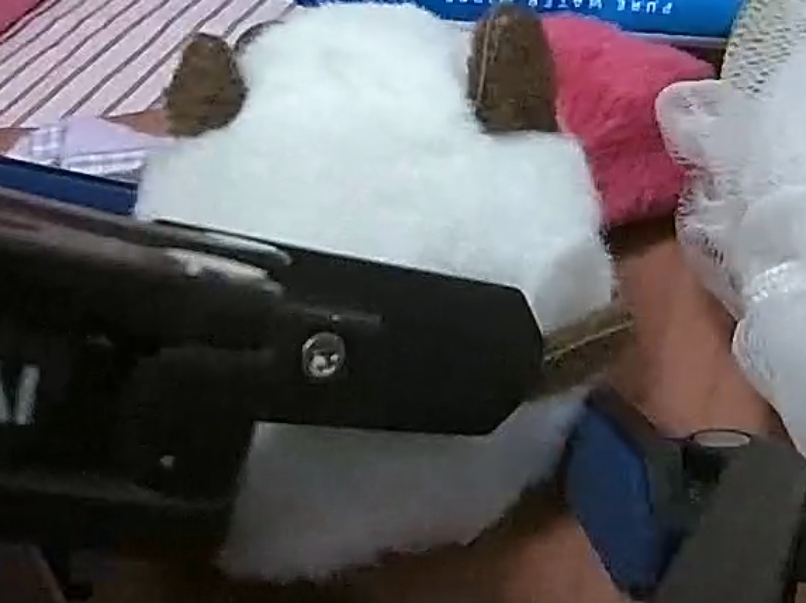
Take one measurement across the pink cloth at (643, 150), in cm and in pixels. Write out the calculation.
Physical size ≈ 3.6 cm
Opposite edges: (624, 33), (655, 218)
Size in pixels = √((655 - 624)² + (218 - 33)²) = 188 px
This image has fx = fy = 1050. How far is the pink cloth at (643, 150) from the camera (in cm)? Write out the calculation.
Depth = focal length × physical size / size in pixels = 1050 × 3.6 / 188 = 20.1 cm
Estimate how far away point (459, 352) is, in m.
0.101
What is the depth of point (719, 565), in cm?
7.2
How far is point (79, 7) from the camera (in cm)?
36.6
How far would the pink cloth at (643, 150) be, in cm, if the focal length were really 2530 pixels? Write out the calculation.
Depth = focal length × physical size / size in pixels = 2530 × 3.6 / 188 = 48.4 cm
